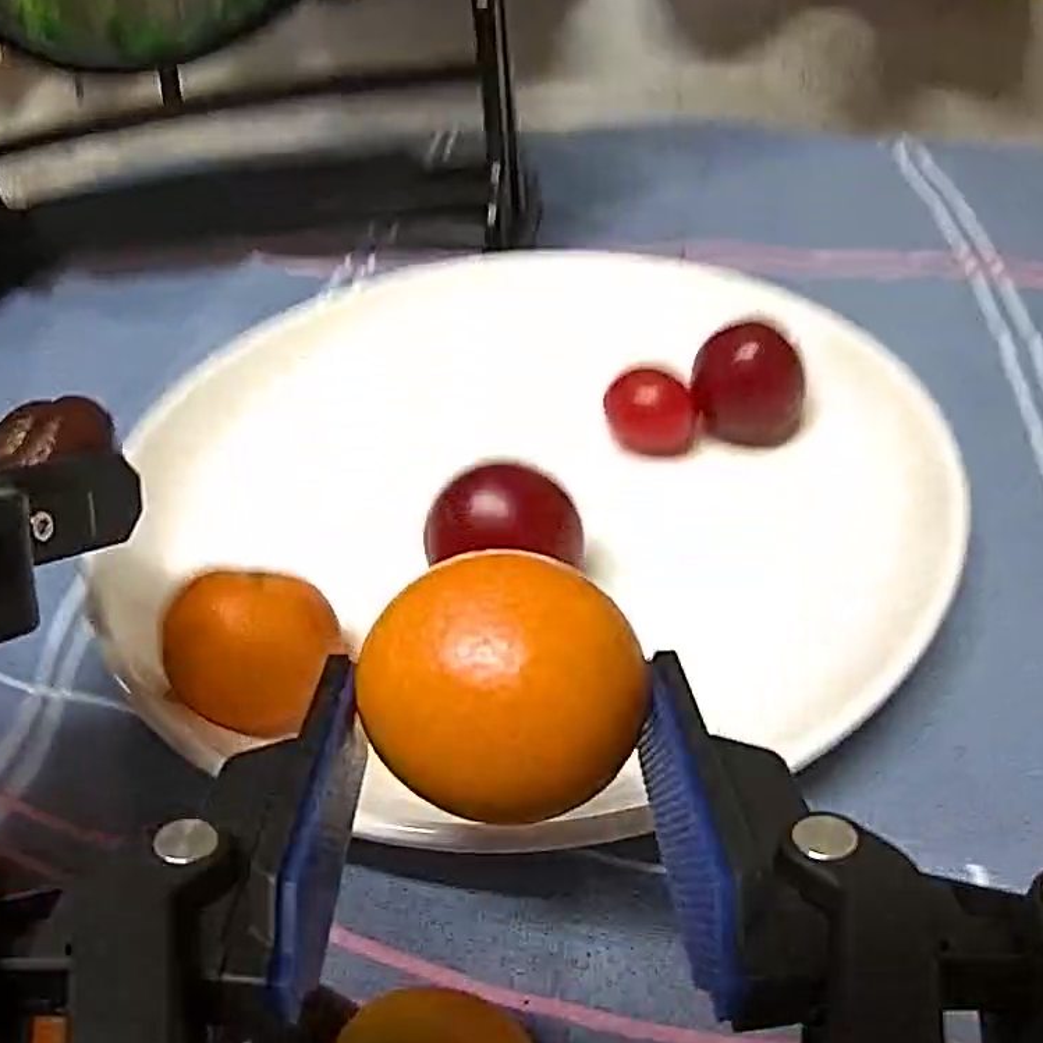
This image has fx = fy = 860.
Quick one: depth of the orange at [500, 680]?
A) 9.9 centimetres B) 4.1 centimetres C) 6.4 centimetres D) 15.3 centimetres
A
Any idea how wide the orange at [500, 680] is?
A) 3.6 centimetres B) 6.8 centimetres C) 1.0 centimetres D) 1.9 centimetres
A
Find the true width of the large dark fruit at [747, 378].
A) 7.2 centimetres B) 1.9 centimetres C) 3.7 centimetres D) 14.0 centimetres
C
